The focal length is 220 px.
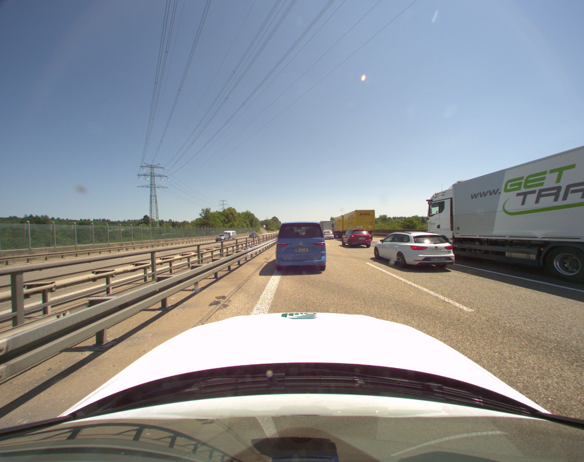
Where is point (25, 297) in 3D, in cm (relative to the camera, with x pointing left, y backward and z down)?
(504, -407, 125)

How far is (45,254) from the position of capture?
19.6 m

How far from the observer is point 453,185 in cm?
1036

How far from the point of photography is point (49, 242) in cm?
2139

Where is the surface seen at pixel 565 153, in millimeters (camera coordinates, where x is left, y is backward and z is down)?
(-7566, -6134, -2102)

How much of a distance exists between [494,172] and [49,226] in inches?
1344

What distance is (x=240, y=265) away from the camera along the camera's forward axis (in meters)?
9.11

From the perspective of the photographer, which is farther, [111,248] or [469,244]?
[111,248]

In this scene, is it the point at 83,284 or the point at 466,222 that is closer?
the point at 83,284

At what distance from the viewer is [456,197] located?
10194mm

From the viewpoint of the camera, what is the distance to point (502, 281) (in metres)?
6.15

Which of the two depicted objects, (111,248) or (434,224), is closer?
(434,224)

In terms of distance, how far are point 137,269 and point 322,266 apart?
19.9 feet

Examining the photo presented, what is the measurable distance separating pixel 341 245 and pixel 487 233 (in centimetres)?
1355

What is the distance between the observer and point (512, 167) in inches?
296

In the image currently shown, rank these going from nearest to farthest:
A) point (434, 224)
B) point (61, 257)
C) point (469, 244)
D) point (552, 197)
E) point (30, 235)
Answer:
point (552, 197) < point (469, 244) < point (434, 224) < point (30, 235) < point (61, 257)

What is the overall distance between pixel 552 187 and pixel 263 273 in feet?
30.3

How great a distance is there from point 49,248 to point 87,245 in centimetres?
378

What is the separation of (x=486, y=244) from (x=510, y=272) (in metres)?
2.06

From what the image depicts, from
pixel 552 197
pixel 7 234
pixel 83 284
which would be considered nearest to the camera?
pixel 83 284

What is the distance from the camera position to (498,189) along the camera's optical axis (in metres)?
8.03

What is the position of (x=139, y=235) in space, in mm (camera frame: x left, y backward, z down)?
(24194, -33811, 904)

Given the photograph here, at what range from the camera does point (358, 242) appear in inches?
718
